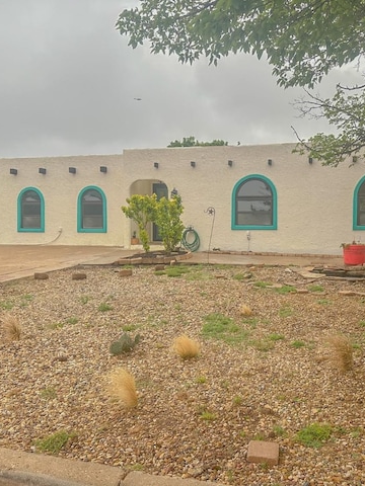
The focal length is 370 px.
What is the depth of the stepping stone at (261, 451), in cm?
199.2
